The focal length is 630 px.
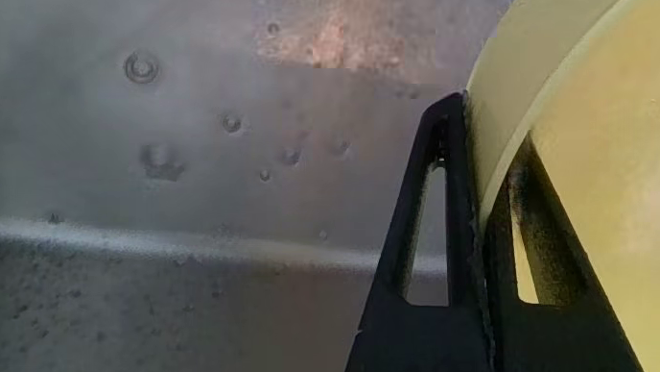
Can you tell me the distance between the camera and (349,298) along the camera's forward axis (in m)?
0.35

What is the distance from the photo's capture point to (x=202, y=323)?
32.4 centimetres

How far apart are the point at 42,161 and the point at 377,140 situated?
6.51 inches

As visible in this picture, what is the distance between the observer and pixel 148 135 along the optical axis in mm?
320

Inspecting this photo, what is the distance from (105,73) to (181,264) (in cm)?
11.0

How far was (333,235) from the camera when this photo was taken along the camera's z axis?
14.27 inches

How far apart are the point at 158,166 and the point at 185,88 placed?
45mm

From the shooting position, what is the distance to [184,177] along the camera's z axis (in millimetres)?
334

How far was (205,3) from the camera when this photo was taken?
0.29m

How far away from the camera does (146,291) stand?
33.4cm

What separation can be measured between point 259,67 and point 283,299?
0.407 ft

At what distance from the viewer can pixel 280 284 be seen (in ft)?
1.16

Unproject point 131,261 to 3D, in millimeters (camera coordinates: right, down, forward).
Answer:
(-103, 39, 346)

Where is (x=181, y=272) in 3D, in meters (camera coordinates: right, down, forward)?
(-0.077, 0.045, 0.348)

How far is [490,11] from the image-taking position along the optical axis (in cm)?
31.2

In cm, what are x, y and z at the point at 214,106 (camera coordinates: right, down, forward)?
(-5.6, -4.0, 31.7)

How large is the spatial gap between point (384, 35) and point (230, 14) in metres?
0.08

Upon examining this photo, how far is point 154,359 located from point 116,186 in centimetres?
8.8
